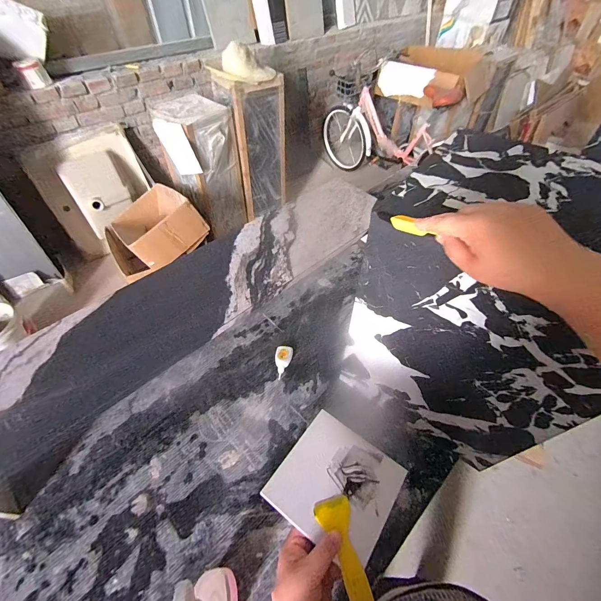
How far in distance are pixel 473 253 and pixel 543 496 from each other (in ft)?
5.059

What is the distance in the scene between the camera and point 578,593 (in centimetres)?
101.2

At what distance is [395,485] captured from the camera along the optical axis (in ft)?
1.414

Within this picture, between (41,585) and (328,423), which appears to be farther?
(41,585)

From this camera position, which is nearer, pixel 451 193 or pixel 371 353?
pixel 451 193

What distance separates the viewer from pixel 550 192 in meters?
0.426

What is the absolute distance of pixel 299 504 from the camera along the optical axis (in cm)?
40.8

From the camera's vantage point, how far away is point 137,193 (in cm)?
191.8

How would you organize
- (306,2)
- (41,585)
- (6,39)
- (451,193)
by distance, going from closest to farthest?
(451,193), (41,585), (6,39), (306,2)

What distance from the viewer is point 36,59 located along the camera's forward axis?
1.514 meters

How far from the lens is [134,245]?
1.495 m

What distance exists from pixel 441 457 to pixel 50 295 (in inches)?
78.96

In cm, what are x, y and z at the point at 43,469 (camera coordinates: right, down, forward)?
(-51.7, 34.1, 62.4)

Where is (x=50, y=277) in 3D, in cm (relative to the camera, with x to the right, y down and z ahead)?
(-152.3, -13.9, 188.5)

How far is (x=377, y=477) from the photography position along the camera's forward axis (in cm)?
43.7

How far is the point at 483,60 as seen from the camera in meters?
2.099

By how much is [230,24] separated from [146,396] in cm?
228.0

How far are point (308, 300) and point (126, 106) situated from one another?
1.714m

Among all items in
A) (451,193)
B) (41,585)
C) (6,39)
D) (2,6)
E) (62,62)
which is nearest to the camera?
(451,193)

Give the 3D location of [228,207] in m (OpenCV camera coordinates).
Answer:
(-0.457, -0.589, 1.966)

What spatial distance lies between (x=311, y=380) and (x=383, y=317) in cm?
32.8

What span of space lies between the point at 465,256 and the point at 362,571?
0.377 m

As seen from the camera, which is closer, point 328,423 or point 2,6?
point 328,423
